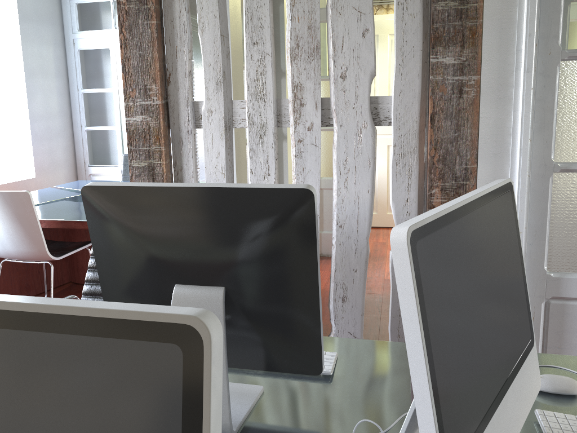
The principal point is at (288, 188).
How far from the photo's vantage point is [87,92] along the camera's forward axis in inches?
227

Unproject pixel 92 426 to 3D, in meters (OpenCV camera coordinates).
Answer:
(-0.14, 0.18, 0.37)

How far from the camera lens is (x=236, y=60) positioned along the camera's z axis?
2.43 m

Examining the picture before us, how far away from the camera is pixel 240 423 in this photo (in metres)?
0.99

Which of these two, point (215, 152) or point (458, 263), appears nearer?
point (458, 263)

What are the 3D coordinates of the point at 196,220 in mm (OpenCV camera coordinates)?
(-178, 61, 965)

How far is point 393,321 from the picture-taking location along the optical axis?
211cm

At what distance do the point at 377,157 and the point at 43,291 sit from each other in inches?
137

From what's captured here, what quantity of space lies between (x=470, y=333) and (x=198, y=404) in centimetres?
49

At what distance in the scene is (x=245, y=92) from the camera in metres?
2.10

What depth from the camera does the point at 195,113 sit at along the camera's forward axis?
2.17 m

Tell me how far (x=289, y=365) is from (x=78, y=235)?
3.31 metres

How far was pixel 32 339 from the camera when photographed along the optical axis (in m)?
0.38

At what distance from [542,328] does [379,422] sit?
4.28 ft

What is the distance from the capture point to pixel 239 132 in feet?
8.12

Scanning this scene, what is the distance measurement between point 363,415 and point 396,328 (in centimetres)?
114

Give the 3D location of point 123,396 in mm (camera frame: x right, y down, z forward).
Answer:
(-121, 151, 364)

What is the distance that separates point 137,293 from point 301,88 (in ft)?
4.01

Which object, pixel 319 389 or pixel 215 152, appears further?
pixel 215 152

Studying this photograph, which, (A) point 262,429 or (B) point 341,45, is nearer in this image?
(A) point 262,429

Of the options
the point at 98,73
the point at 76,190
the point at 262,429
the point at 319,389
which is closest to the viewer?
the point at 262,429

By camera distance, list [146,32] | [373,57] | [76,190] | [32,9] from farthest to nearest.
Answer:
1. [32,9]
2. [76,190]
3. [146,32]
4. [373,57]

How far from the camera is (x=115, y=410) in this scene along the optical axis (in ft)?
1.19
